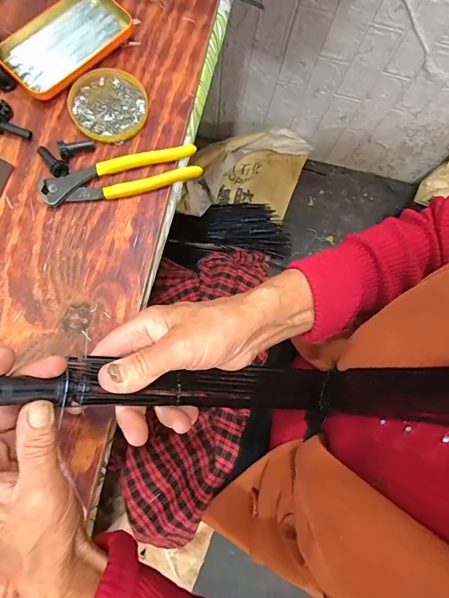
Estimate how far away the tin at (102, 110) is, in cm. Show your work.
Edge pixels: (67, 104), (148, 104)
Actual size across the line of sight ~ 9.0 cm
Size in pixels = 148 - 67 = 81 px
Focal length ~ 360 px
Distance from the camera = focal length * actual size / size in pixels = 360 * 9.0 / 81 = 40.0 cm
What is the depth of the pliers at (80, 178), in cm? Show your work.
Edge pixels: (39, 191), (196, 151)
Actual size across the line of sight ~ 17.0 cm
Size in pixels = sqrt((196 - 39)**2 + (191 - 151)**2) = 162 px
Distance from the camera = focal length * actual size / size in pixels = 360 * 17.0 / 162 = 37.8 cm
